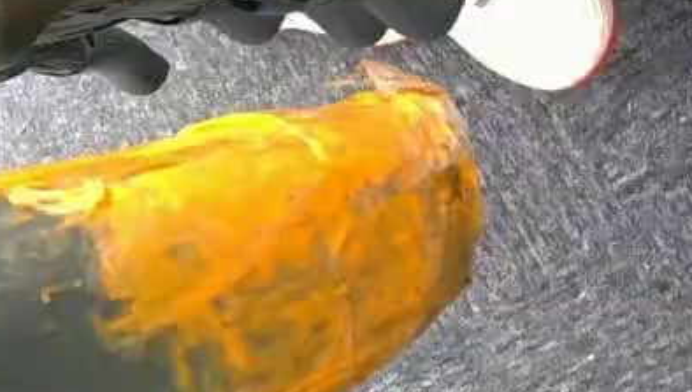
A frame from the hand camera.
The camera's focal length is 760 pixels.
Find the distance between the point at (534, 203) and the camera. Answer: Roughly 0.624 metres.
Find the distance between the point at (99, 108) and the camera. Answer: Roughly 0.926 metres.
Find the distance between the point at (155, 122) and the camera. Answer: Roughly 0.865 metres.
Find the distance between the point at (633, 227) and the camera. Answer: Roughly 0.583 metres.
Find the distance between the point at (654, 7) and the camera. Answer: Roughly 0.612 metres.
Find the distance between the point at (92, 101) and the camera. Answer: Roughly 0.934 metres.
